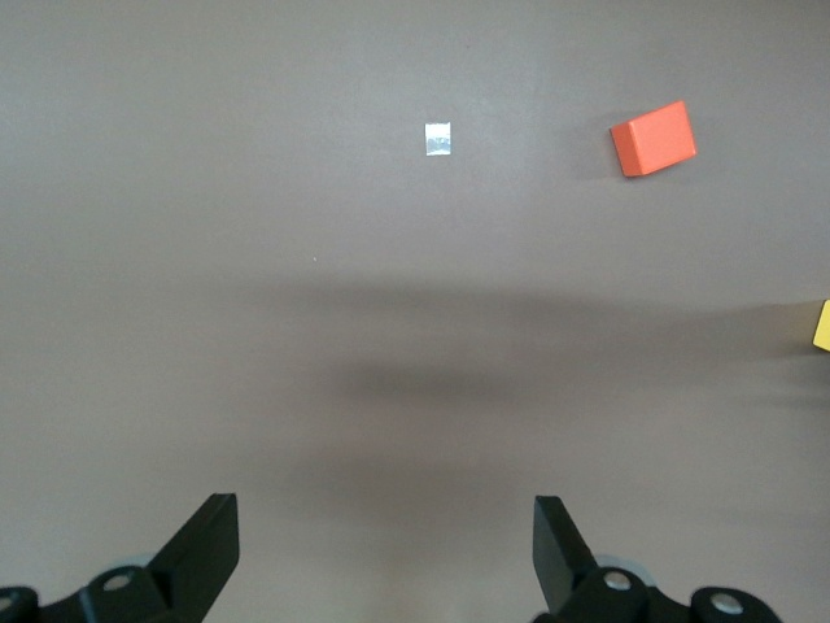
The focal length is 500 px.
<question>How far is the red block from me, looking through this camera (centimeters)? Format: JSON</question>
<answer>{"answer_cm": 44.5}</answer>
<question>Which direction and how far sideways to align the fingertips with the red block (centimeters)? Format: JSON Use signs: + is right.</question>
<answer>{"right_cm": 21.8}</answer>
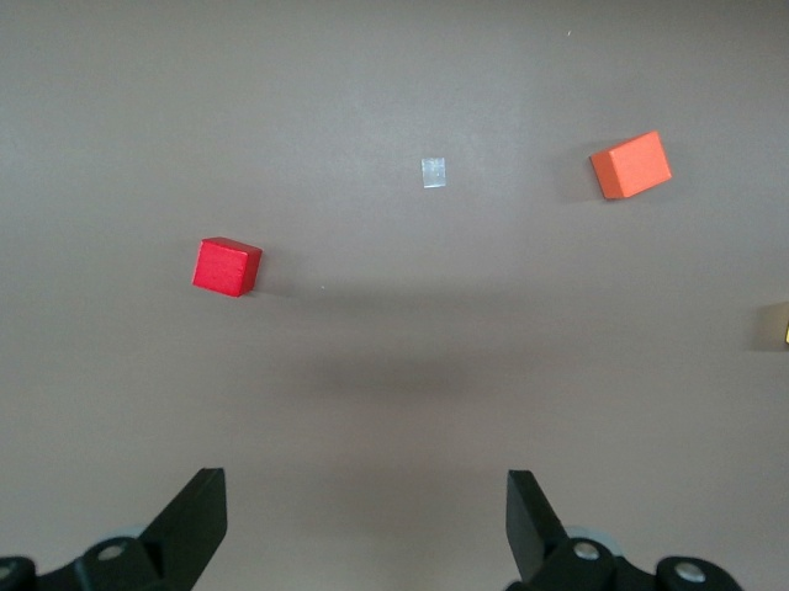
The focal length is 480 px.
<question>How far is the red block seen at column 226, row 270 from me, looking through this camera (centimeters)? Format: JSON</question>
<answer>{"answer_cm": 49.1}</answer>
<question>Which direction and how far sideways to align the fingertips with the red block seen at column 226, row 270 (centimeters)? Format: JSON Use signs: + is right.</question>
<answer>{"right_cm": -16.7}</answer>
